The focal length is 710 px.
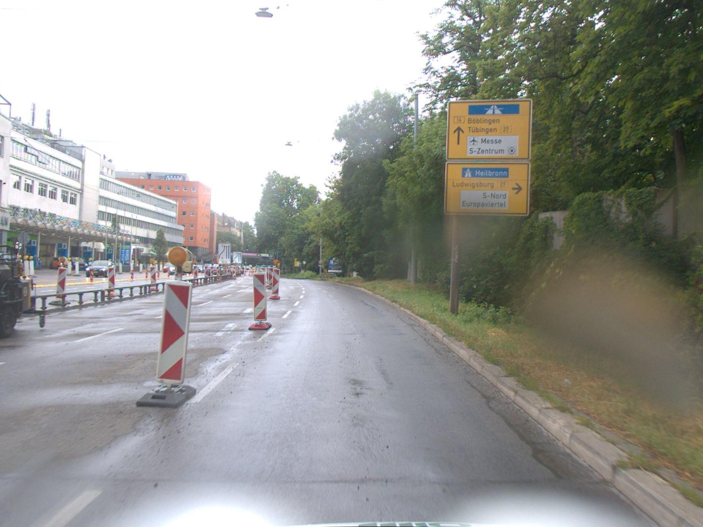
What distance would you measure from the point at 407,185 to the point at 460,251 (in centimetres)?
749

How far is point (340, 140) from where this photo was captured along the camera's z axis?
172 feet

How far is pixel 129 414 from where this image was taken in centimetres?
704

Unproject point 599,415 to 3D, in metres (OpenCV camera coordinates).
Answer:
(2.38, 1.39, 6.74)

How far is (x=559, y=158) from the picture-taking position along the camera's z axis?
28904 millimetres

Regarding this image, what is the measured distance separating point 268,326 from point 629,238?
851cm

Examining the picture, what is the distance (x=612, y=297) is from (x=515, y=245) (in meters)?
10.7

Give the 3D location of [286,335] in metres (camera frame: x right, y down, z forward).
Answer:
(-1.40, 1.48, 15.36)

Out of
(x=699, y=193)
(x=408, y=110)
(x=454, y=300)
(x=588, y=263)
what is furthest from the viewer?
(x=408, y=110)

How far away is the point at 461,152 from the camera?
768 inches

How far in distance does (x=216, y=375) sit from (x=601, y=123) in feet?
55.0

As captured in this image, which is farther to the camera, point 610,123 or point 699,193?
point 610,123

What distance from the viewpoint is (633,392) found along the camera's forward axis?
8280 mm

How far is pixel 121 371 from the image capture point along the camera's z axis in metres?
10.0

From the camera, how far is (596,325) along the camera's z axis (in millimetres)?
14846

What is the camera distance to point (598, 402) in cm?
721

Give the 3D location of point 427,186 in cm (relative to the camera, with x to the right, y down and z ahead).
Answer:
(335, -320, 3102)

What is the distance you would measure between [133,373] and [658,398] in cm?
661

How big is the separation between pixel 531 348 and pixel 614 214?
6.74 m

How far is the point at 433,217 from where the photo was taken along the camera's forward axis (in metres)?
30.5

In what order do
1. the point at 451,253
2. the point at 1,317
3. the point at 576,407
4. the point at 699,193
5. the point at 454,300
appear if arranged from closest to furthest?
the point at 576,407, the point at 699,193, the point at 1,317, the point at 454,300, the point at 451,253

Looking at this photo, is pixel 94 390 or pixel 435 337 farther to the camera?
pixel 435 337

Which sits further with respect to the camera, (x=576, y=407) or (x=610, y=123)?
(x=610, y=123)
